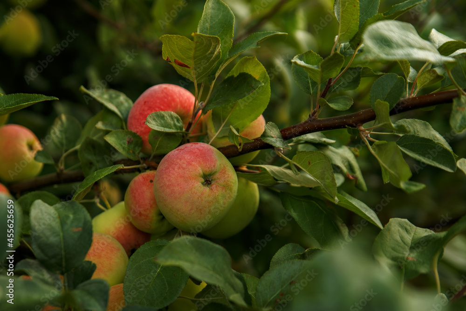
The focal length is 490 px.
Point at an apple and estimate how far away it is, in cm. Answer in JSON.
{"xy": [195, 187], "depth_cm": 39.4}
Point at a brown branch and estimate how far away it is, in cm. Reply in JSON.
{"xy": [256, 144], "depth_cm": 42.8}
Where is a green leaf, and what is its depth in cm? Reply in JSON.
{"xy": [399, 43], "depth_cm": 31.8}
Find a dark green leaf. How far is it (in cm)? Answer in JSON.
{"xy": [204, 264], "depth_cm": 31.0}
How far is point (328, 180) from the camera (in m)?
0.38
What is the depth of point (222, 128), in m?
0.46
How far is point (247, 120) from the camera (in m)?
0.45
